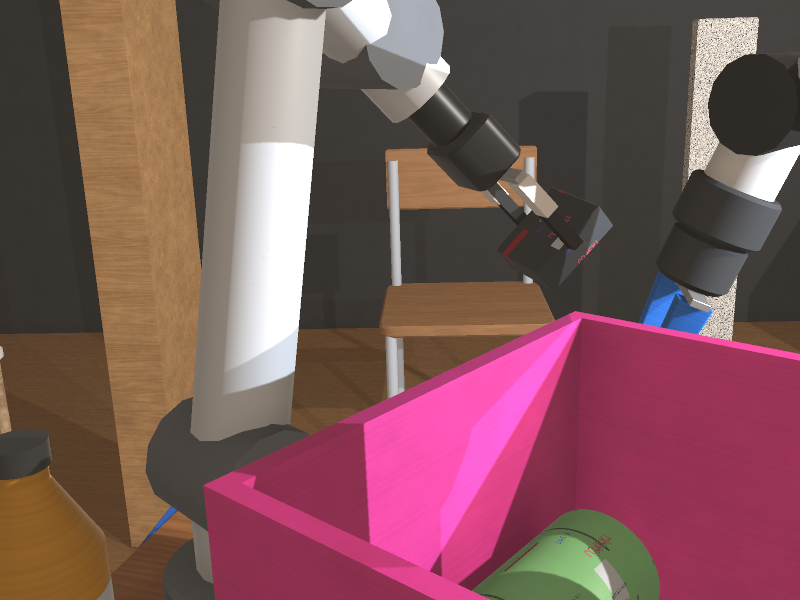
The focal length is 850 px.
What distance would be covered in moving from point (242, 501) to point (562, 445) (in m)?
0.280

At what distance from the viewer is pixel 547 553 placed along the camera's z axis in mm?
474

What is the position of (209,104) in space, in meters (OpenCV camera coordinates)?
(-0.752, -0.771, 3.343)

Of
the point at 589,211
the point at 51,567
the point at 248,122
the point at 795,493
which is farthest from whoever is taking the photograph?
the point at 589,211

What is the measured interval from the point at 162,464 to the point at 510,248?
395 millimetres

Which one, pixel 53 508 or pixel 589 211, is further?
pixel 589 211

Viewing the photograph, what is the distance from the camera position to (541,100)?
129.60 inches

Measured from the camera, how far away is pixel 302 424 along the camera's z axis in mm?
2653

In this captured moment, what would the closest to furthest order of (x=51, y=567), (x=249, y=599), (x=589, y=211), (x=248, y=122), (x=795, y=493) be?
(x=249, y=599) < (x=51, y=567) < (x=795, y=493) < (x=248, y=122) < (x=589, y=211)

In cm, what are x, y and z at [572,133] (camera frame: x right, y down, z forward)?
(67.7, -65.3, 332.2)

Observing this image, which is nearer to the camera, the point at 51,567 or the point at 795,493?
the point at 51,567

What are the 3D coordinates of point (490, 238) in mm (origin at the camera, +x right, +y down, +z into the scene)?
(369, -251, 3451)

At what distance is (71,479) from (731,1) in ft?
9.217

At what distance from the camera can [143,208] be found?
1.760m

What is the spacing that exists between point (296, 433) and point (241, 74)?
0.236 meters

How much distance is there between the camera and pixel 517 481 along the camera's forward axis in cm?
51.8

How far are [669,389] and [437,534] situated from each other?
0.562 ft

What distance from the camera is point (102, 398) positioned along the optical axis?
2.908 meters

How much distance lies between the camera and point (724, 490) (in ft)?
1.670

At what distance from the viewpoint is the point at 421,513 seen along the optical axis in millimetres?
447

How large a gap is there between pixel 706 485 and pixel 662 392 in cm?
6.2

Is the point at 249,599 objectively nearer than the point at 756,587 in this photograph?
Yes

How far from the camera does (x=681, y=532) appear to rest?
1.755 feet
